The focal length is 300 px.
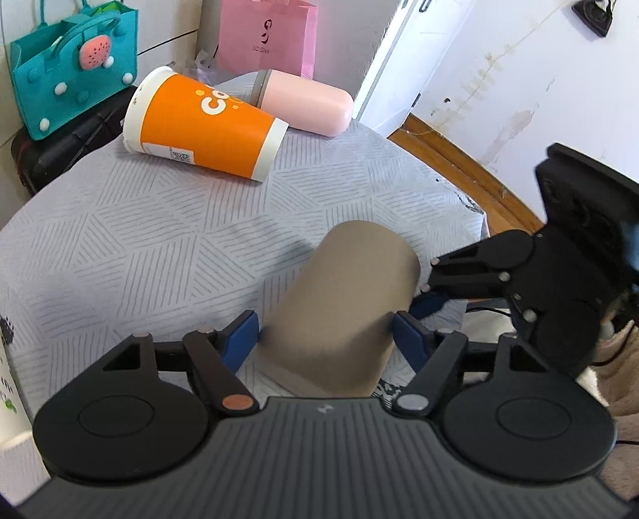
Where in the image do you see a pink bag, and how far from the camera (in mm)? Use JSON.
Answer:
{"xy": [267, 36], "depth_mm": 696}

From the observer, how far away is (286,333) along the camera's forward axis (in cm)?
14.2

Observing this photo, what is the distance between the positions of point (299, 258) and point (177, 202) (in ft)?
0.385

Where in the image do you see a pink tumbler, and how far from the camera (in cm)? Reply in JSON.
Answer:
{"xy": [307, 102], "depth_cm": 29.8}

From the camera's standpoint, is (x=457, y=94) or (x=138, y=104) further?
(x=457, y=94)

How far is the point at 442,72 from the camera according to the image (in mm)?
1444

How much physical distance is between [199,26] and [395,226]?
3.515ft

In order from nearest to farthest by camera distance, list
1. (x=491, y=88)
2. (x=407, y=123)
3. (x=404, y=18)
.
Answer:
(x=404, y=18) < (x=491, y=88) < (x=407, y=123)

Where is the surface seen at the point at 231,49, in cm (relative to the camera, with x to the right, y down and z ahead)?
(-28.6, -62.0, 75.8)

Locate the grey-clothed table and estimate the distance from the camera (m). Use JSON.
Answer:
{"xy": [139, 239], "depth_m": 0.205}

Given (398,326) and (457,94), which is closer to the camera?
(398,326)

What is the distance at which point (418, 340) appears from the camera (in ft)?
0.374

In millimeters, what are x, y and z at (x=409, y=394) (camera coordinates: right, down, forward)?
(20, 35, 61)

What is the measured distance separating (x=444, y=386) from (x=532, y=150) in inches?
77.79

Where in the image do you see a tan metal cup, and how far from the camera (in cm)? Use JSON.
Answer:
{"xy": [352, 303], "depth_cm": 15.2}

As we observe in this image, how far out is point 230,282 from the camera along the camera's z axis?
0.214 metres

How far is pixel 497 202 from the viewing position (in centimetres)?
177.9

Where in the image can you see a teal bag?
[72,67]

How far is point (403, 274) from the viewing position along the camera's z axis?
0.571ft

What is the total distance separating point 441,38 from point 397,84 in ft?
1.285

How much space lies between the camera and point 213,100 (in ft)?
0.709

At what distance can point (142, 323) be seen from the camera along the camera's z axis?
0.174m

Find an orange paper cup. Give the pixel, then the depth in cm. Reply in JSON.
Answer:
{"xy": [203, 123], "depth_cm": 21.4}
